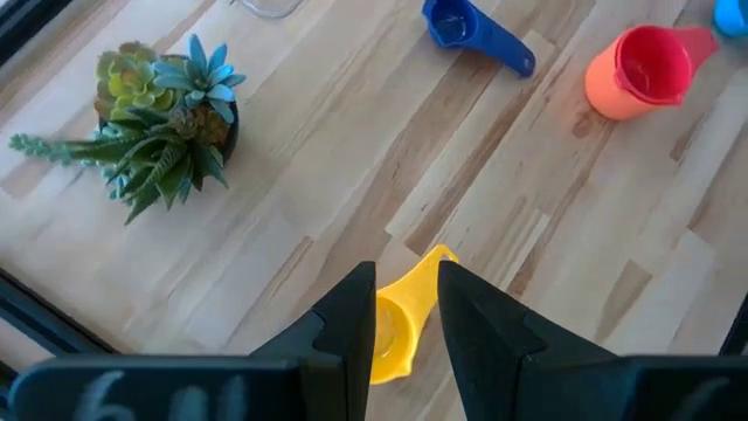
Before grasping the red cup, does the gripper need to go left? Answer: No.
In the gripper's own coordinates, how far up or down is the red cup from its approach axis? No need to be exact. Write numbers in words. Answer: Up by seven centimetres.
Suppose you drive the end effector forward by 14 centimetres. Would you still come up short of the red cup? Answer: Yes.
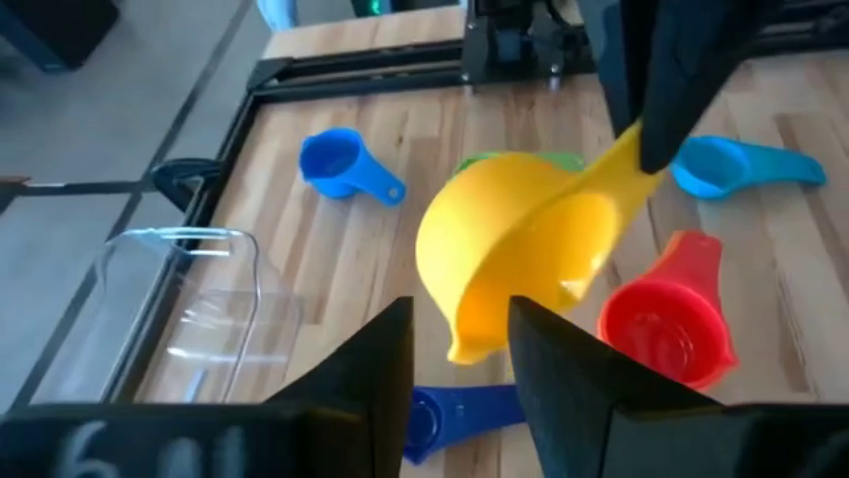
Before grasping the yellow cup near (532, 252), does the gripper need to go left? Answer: No.
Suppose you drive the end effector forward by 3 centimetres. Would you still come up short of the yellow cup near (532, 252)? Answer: Yes.
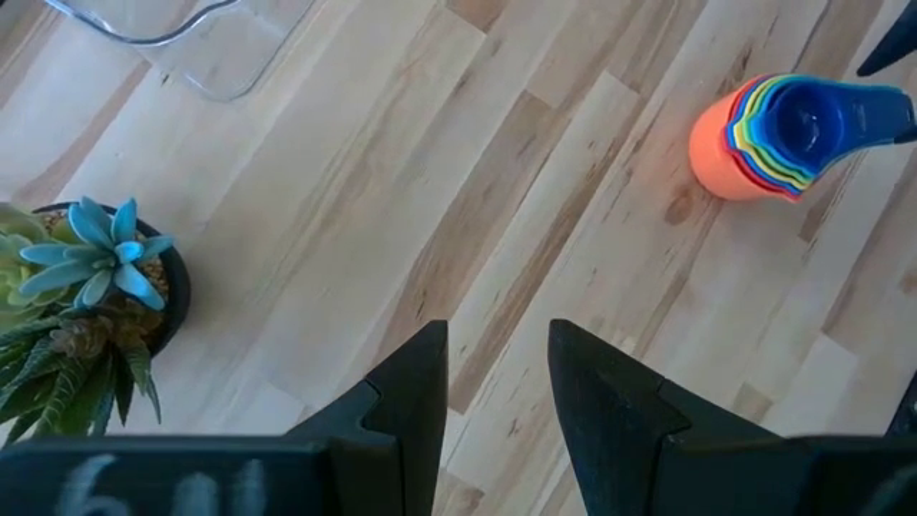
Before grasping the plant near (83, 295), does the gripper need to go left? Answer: Yes.
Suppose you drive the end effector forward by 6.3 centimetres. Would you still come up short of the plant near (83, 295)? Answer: Yes.
